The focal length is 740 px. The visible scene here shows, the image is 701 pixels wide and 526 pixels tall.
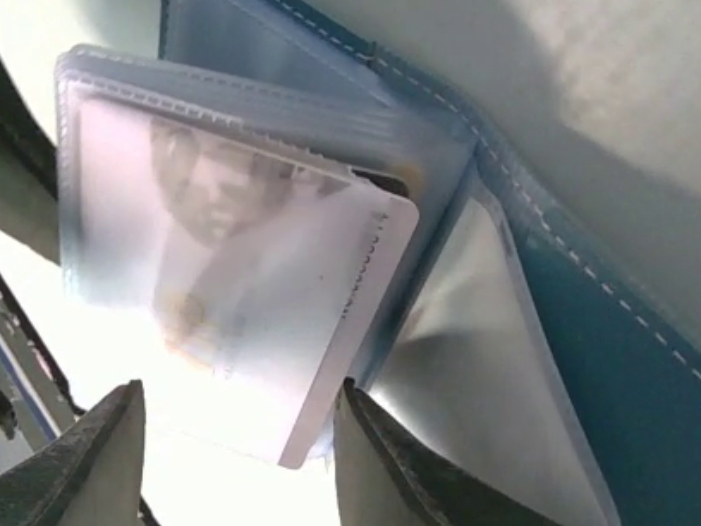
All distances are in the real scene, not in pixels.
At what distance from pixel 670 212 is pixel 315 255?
0.053 meters

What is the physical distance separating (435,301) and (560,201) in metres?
0.032

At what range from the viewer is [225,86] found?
12.1 cm

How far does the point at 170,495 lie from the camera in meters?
0.301

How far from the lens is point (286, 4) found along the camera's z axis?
0.140 m

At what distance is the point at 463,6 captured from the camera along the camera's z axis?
0.116 m

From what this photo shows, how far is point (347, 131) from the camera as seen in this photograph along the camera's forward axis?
0.397 ft

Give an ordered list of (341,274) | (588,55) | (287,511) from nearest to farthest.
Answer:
(588,55) → (341,274) → (287,511)

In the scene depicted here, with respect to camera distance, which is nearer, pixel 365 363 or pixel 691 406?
pixel 691 406

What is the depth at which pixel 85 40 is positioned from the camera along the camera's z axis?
0.659 feet

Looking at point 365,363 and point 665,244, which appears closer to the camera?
point 665,244

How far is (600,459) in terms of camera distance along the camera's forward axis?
0.412ft

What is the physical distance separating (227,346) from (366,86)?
0.055 meters

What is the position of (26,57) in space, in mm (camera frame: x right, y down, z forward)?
(-105, -67, 231)

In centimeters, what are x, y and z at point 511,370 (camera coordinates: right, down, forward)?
(2.7, 1.9, 13.1)

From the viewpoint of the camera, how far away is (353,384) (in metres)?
0.141

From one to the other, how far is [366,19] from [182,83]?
3.3cm

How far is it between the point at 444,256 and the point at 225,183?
0.040 meters

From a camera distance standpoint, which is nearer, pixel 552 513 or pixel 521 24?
pixel 521 24

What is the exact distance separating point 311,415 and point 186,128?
6.3 cm

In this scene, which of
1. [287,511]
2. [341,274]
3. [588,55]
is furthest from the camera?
[287,511]

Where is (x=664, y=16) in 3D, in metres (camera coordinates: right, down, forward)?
(0.037, -0.030, 0.098)

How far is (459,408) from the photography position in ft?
0.472
